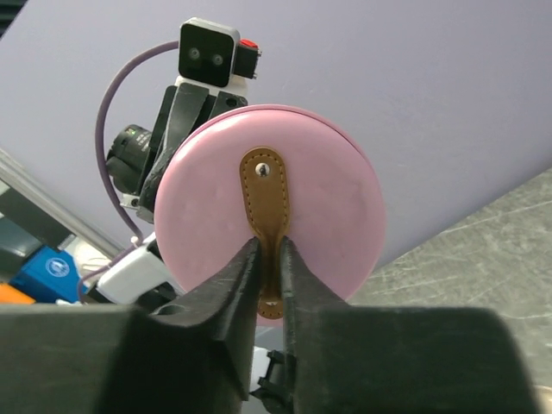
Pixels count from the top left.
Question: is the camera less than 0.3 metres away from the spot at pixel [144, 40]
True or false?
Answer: false

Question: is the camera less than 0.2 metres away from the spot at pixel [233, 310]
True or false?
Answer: true

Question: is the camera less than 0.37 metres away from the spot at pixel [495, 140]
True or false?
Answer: false

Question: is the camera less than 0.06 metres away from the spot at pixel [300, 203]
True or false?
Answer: false

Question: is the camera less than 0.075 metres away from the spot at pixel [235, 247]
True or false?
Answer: false

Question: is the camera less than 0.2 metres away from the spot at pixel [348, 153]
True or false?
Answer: true

